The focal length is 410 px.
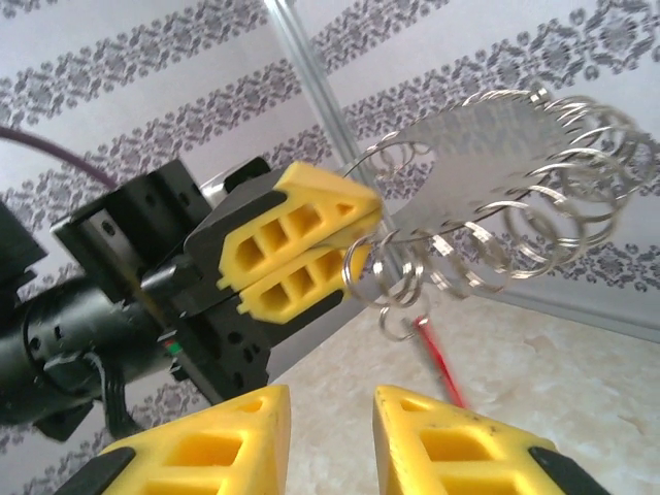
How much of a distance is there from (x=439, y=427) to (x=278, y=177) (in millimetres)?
108

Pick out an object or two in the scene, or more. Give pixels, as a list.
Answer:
- keyring (485,139)
- slim red key (437,361)

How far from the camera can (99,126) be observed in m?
0.643

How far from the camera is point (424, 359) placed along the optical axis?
630mm

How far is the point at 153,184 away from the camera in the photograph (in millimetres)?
168

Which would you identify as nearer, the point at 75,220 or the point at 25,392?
the point at 75,220

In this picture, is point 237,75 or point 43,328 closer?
point 43,328

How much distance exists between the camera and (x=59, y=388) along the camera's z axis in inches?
6.67

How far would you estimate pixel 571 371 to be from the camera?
0.487 meters

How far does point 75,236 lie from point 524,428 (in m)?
0.485

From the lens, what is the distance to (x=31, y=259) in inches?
7.06

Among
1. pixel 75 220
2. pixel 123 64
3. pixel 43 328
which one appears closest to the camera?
pixel 75 220

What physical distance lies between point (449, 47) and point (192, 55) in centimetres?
43.3

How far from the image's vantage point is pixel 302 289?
0.153 meters

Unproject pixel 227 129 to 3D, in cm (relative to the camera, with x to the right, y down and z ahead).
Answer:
(-18.7, -22.2, 73.5)

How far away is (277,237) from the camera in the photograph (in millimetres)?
147

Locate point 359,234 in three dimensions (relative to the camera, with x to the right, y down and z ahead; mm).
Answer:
(11, -6, 151)

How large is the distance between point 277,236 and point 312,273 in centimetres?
1.9
